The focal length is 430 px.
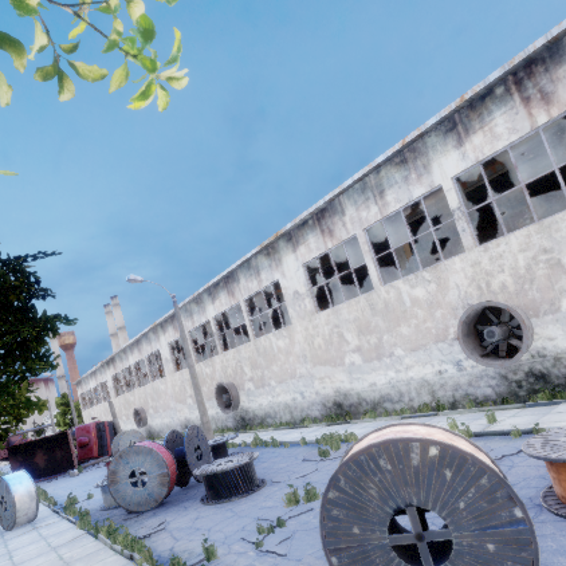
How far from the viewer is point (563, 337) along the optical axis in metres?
13.9

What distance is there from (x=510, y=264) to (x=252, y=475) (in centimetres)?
1058

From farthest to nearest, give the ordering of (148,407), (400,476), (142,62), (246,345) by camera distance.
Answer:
(148,407) → (246,345) → (400,476) → (142,62)

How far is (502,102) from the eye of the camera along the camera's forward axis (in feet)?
48.9

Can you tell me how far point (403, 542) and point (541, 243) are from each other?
12.4 m

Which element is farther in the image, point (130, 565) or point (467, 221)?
point (467, 221)

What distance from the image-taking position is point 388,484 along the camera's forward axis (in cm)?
456

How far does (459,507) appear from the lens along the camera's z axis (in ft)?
14.3

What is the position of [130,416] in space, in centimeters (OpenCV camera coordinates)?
(-1688, 1487, 4453)

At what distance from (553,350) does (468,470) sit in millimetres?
11658

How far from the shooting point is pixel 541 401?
1381 cm

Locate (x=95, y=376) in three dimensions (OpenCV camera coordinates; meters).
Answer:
(-24.84, 12.46, 53.32)

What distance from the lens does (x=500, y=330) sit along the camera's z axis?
14.8 meters

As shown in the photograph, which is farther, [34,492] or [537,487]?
[34,492]

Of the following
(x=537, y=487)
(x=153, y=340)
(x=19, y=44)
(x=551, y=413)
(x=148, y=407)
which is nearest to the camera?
(x=19, y=44)

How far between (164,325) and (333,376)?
19.0 meters

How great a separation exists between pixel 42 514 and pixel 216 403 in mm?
14845

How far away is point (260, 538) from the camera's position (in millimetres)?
8025

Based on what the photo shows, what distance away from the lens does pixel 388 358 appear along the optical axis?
18.7 m

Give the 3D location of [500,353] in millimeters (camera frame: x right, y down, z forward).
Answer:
(7374, 2537, 15553)

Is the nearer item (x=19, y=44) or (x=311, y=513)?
(x=19, y=44)

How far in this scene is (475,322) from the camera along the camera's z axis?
16.2m

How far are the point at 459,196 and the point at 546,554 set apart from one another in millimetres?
12722
